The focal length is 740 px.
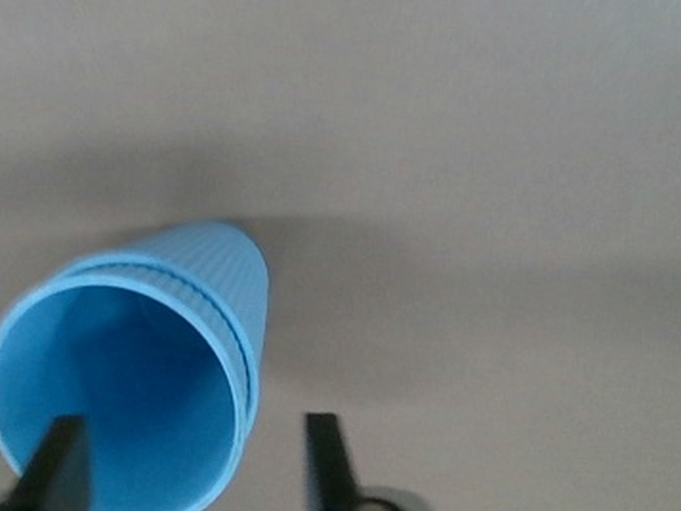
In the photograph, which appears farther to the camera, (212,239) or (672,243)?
(672,243)

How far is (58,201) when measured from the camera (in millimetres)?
337

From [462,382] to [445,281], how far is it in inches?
1.92

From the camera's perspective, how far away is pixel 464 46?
311 millimetres

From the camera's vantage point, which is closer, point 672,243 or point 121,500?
point 121,500

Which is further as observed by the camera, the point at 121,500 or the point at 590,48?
the point at 590,48

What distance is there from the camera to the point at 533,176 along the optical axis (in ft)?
1.064

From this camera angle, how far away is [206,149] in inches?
12.98

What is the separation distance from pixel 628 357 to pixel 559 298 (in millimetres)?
39

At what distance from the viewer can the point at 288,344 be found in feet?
1.157

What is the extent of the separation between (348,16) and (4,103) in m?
0.164

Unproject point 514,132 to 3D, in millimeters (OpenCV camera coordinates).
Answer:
(72, -52, 320)

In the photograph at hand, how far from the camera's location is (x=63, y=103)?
0.324 metres

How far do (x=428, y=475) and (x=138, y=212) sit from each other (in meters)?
0.185

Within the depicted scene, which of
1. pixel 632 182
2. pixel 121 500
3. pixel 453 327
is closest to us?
pixel 121 500

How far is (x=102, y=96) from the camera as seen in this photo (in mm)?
323

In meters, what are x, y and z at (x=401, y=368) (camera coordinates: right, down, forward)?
(0.027, 0.052, 0.354)

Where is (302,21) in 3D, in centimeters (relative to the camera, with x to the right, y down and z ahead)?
(-1.6, -10.1, 31.1)

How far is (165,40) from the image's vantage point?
0.316m

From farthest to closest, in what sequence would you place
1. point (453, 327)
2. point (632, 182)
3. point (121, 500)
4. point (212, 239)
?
point (453, 327) → point (632, 182) → point (212, 239) → point (121, 500)

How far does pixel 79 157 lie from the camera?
0.331m

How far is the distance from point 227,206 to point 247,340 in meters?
0.111

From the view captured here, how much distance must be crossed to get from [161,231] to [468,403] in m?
0.161
